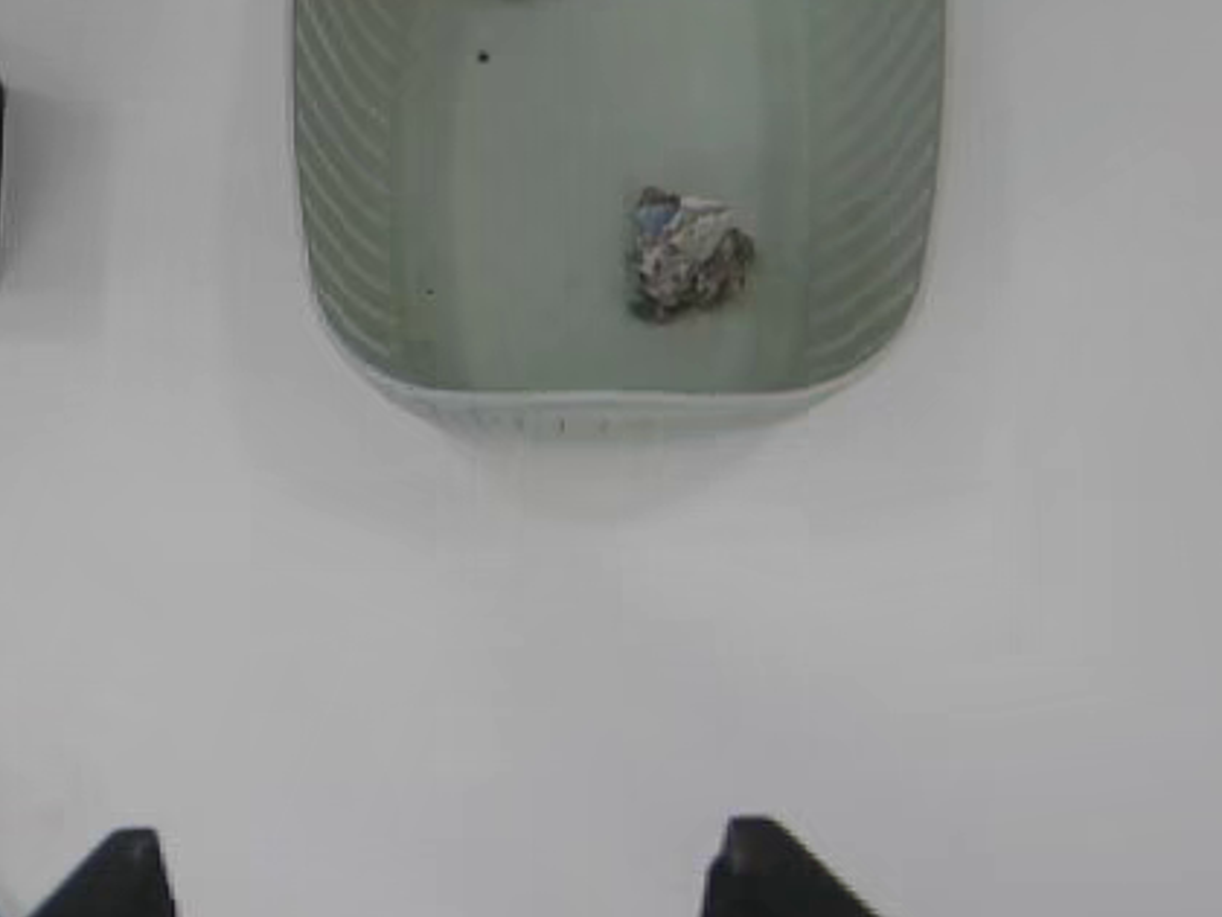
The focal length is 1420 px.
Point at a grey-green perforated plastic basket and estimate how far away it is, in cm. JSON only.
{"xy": [749, 65], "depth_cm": 43.3}
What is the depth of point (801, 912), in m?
0.10
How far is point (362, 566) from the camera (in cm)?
42.5
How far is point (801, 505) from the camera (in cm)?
41.5
